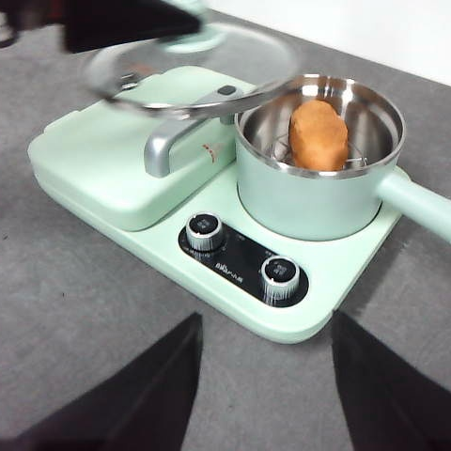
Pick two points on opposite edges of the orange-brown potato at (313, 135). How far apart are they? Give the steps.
True size ~ 5.2 cm
Endpoints: (289, 135), (347, 135)
Size in pixels = 347 - 289 = 58 px
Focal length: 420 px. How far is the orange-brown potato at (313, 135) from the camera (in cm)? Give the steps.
Depth = focal length * true size / size in pixels = 420 * 5.2 / 58 = 37.7 cm
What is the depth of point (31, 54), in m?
0.72
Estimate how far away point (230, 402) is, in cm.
35.0
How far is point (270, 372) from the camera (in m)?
0.37
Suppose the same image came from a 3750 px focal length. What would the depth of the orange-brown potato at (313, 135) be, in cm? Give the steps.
Depth = focal length * true size / size in pixels = 3750 * 5.2 / 58 = 336.2 cm
